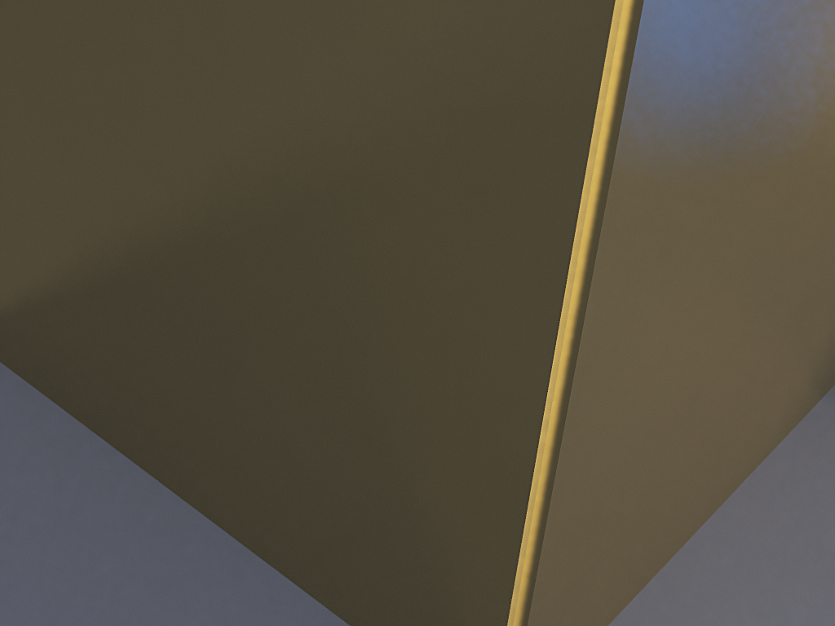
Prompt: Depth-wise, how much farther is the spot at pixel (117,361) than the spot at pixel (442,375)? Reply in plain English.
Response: Around 12.8 centimeters, I think.

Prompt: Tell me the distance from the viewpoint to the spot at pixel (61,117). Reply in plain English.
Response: It's roughly 59.8 centimeters from the lens.

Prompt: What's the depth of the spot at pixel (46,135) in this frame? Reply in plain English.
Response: That's 61.0 centimeters.

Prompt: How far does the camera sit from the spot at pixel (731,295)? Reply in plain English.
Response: Depth: 57.8 centimeters.

